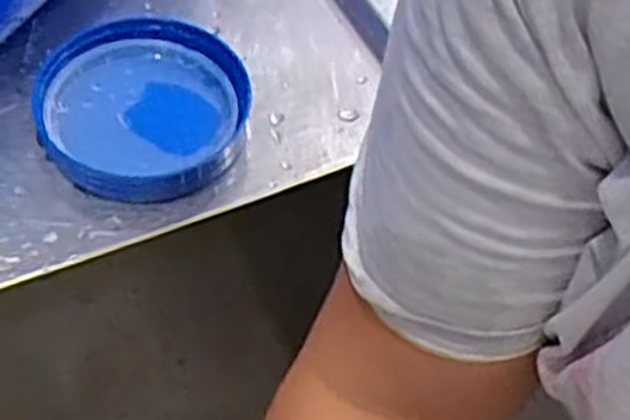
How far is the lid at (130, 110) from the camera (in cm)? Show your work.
Opposite edges: (32, 108), (251, 108)
Real span ≈ 12.6 cm
Span in the image = 251 − 32 = 219 px
Focal length ≈ 910 px
Distance from the camera = focal length × real span / span in the image = 910 × 12.6 / 219 = 52.4 cm
